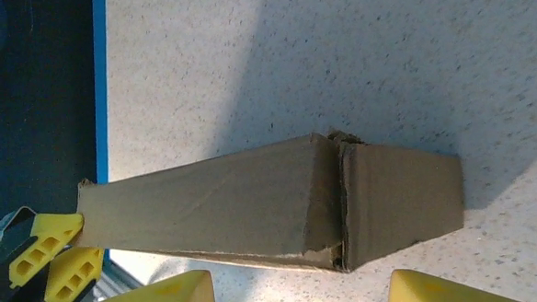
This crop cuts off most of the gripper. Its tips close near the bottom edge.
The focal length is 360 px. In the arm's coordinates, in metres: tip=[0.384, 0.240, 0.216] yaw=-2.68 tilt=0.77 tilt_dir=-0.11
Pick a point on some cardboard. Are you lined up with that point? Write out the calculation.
Cardboard: at (314, 201)
Where the gripper would land, going straight down: (486, 186)
Error right in the picture ≈ -0.023 m
Error up in the picture ≈ 0.015 m (measured parallel to the ground, though from here the point appears below the landing spot)
Picture right, in the arm's axes = (cos(yaw), sin(yaw)) = (cos(-2.68), sin(-2.68)) = (-0.895, -0.445)
Picture up, in the arm's axes = (-sin(yaw), cos(yaw)) = (0.445, -0.895)
Move = error right × picture right + error up × picture up = -0.023 × (-0.895, -0.445) + 0.015 × (0.445, -0.895) = (0.027, -0.003) m
Goal = tip + move = (0.384, 0.240) + (0.027, -0.003) = (0.411, 0.237) m
Distance to move = √(0.027² + (-0.003)²) = 0.027 m
Lined up (within 0.02 m)? 0.027 ≥ 0.02, so no
